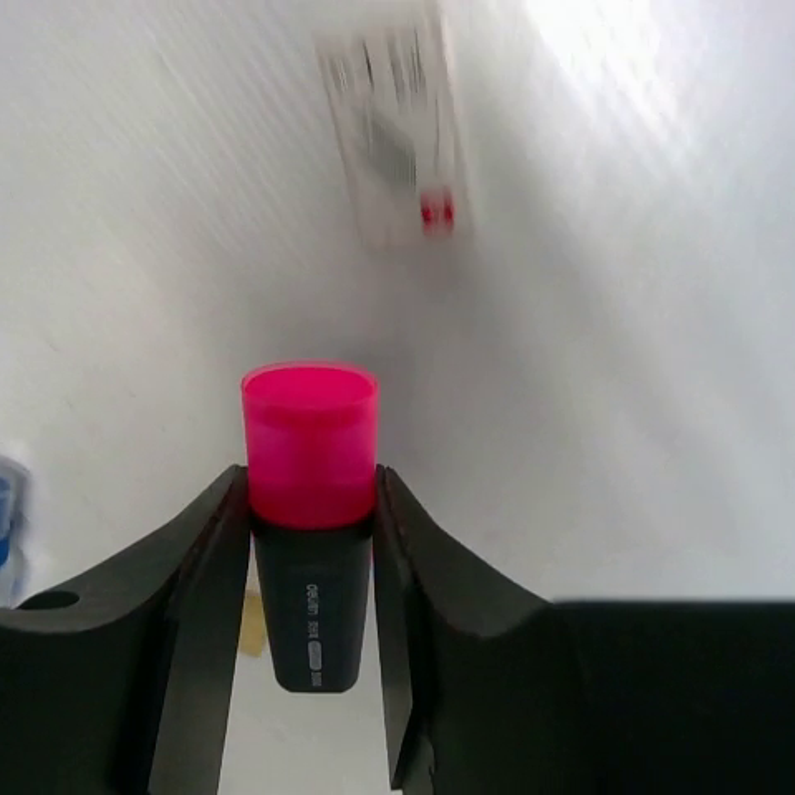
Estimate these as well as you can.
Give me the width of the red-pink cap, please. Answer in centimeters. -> 2.5
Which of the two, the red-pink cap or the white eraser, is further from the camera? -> white eraser
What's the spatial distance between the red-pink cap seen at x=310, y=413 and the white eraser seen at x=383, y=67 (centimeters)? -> 9.2
